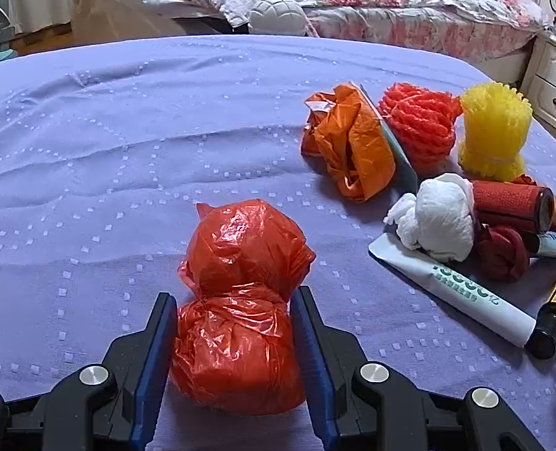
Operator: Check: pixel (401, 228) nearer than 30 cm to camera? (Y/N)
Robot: Y
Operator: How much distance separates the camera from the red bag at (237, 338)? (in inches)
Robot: ~4.0 in
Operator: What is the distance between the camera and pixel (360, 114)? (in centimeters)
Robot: ~19.7 cm
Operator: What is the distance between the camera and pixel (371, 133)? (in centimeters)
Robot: ~19.4 cm
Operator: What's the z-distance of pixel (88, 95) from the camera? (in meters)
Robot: ~0.275 m
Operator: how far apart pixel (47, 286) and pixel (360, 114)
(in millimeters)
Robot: ~181 mm
